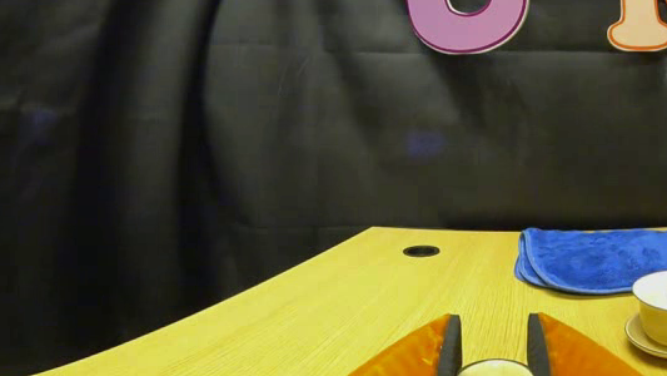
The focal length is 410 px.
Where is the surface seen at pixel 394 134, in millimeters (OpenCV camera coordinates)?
(104, -103, 674)

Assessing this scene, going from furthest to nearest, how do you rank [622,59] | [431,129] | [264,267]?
[264,267], [431,129], [622,59]

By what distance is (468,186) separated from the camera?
63.4cm

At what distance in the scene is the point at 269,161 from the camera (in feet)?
2.273

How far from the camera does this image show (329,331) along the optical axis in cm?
32.1

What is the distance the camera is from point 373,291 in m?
0.413

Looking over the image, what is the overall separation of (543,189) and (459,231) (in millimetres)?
167

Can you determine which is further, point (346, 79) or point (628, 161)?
point (346, 79)

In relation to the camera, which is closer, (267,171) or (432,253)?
(432,253)

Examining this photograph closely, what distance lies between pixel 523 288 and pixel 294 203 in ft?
1.451

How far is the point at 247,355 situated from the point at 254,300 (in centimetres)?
11.3

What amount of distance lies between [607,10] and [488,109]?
10.81 inches

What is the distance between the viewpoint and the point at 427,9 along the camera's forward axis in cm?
60.3

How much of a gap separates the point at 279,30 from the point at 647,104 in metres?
0.650

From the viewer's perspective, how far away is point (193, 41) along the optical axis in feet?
2.033

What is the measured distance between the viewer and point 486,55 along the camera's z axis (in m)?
0.573

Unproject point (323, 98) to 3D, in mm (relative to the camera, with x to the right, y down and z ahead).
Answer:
(-23, -178, 709)

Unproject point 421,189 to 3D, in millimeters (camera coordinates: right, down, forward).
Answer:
(149, 4, 674)

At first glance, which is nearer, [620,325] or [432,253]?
[620,325]

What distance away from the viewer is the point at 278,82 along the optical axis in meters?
0.686

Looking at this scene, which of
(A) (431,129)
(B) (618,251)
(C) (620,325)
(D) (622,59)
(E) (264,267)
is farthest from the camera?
(E) (264,267)

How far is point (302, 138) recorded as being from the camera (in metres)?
0.716

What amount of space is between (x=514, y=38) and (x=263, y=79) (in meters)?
0.433
